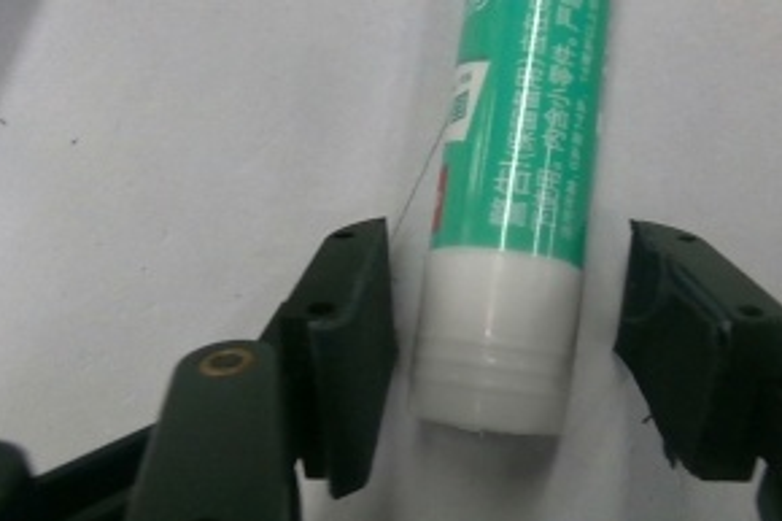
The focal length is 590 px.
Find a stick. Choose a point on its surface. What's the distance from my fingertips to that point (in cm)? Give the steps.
Where the fingertips would meet: at (495, 298), depth ≈ 10.8 cm
Stick: at (510, 174), depth ≈ 8.4 cm
Forward = object depth - fingertip depth = 8.4 - 10.8 = -2.4 cm
Right of the fingertips ≈ 0.1 cm
Down from the fingertips ≈ -1.7 cm
Total distance = sqrt(forward^2 + right^2 + down^2) = sqrt((-2.4)^2 + 0.1^2 + (-1.7)^2) = 2.9 cm
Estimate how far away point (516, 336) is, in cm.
8.3
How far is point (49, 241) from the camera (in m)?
0.107
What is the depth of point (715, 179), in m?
0.109
